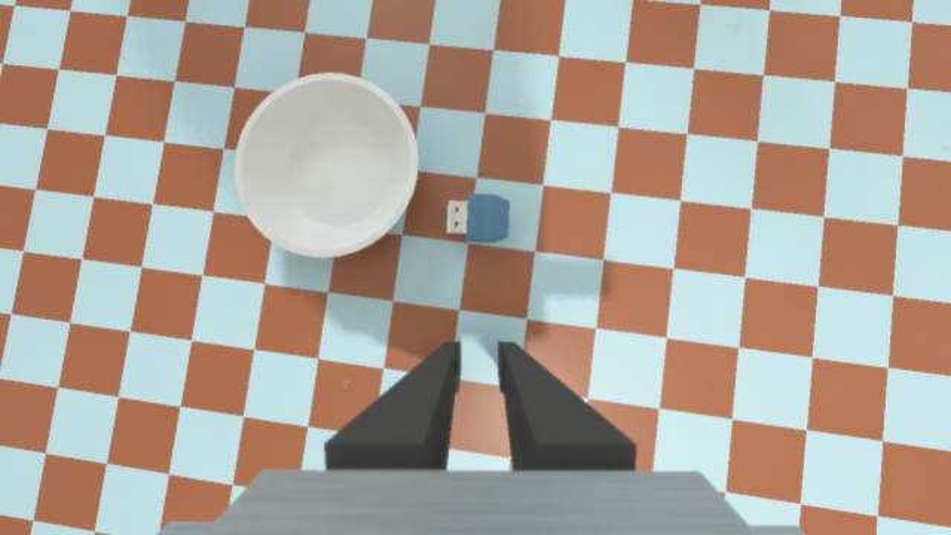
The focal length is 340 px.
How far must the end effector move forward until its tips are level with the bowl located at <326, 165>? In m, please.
0.016 m.
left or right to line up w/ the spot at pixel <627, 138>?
Right.
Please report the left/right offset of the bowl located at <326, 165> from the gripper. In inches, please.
Left: 2.8 in.
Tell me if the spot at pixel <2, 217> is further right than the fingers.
Nope.
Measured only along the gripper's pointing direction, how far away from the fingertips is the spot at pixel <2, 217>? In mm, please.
22 mm.
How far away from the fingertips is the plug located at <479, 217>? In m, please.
0.060 m.
